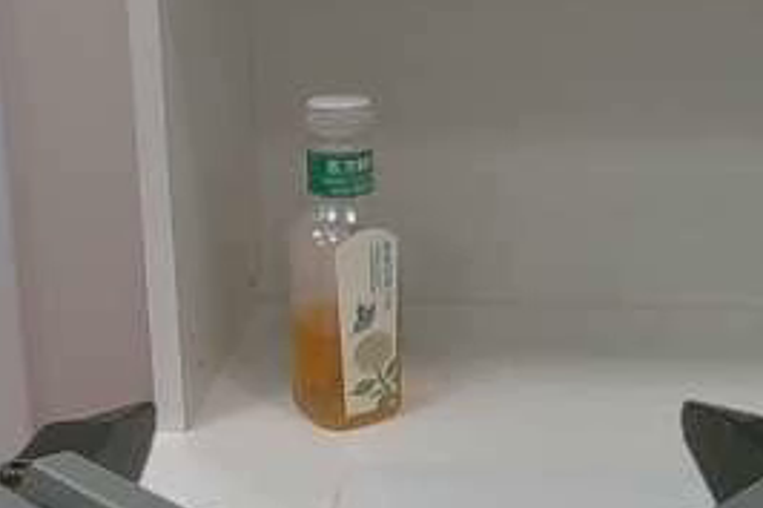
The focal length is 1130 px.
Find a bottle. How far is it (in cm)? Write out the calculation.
Pixel: (342, 256)
Opposite edges: (339, 95), (347, 428)
Apparent size = sqrt((347 - 339)^2 + (428 - 95)^2) = 333 px
Actual size: about 20.5 cm
Distance from the camera = focal length * actual size / apparent size = 1130 * 20.5 / 333 = 69.6 cm
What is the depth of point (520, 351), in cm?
81.8
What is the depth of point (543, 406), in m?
0.735
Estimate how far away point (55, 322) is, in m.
0.968
